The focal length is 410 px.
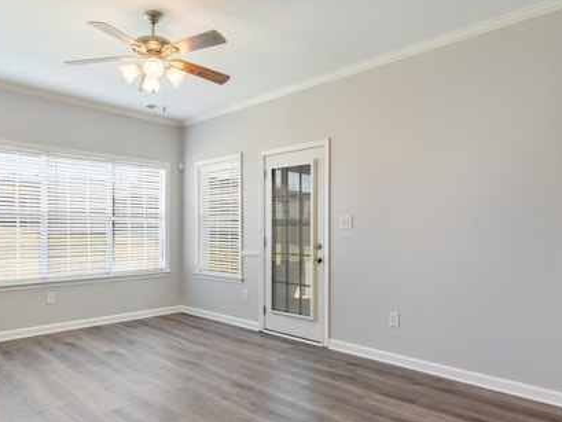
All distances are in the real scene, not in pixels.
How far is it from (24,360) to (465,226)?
4055 millimetres

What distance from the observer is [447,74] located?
3684 mm

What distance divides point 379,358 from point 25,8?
162 inches

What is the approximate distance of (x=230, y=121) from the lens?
540 cm

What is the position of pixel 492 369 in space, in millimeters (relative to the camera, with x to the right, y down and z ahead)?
(1597, 1218, 3423)

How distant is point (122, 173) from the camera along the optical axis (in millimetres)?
5342

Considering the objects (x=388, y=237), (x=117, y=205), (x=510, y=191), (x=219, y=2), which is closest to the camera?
(x=219, y=2)

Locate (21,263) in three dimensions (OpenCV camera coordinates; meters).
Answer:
(-2.94, 0.59, 4.30)

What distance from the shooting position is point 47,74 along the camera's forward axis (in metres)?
3.99

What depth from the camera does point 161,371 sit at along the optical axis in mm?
3459

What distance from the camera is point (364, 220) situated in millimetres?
4141

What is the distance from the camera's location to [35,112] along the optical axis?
14.6 feet

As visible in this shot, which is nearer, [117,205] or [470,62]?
[470,62]

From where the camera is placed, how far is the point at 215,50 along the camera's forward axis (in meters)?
3.61

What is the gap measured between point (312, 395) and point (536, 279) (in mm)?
1826

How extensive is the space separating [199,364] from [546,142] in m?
3.26

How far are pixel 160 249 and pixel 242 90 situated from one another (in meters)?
2.56

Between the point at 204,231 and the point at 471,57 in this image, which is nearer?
the point at 471,57

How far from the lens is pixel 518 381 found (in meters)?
3.31

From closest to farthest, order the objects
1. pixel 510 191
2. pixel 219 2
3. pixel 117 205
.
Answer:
pixel 219 2
pixel 510 191
pixel 117 205

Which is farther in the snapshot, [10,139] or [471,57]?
[10,139]

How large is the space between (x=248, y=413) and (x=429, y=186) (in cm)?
238

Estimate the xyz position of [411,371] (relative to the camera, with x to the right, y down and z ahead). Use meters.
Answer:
(1.10, 1.39, 3.74)
